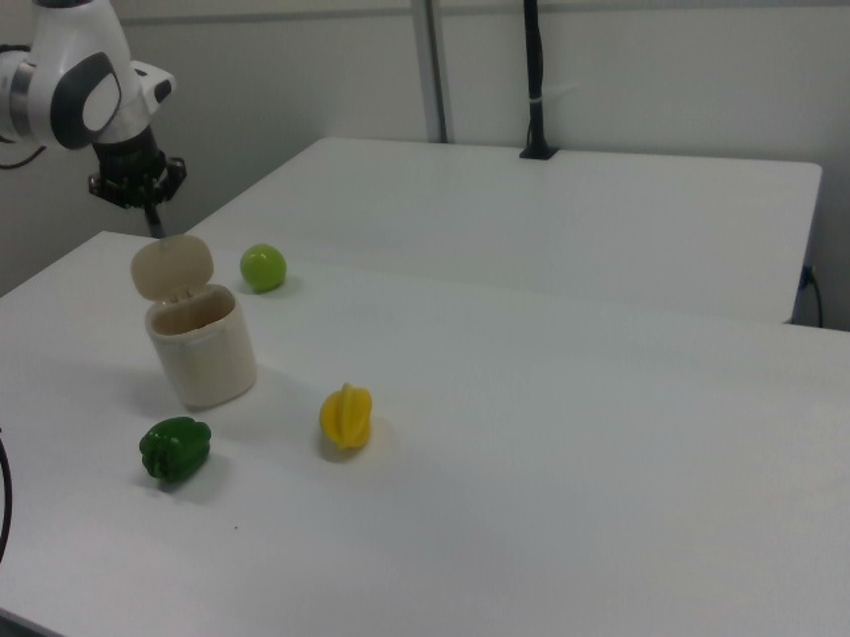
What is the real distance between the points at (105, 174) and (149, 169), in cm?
5.5
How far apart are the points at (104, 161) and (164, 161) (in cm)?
7.7
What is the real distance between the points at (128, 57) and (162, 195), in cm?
22.4
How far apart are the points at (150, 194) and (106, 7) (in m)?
0.277
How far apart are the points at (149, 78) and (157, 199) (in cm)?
17.6
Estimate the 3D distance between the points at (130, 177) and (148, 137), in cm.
7.5
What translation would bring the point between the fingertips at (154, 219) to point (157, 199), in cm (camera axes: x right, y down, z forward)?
1.8, -2.2, -4.4
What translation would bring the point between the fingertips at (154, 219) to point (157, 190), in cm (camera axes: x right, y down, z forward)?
1.7, -3.6, -3.9
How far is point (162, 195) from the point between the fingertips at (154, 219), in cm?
6.0
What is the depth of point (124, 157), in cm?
101.0
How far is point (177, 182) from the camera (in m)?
1.099
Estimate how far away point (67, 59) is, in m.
0.843
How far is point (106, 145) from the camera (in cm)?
99.8
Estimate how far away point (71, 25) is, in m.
0.847
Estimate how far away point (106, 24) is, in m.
0.881
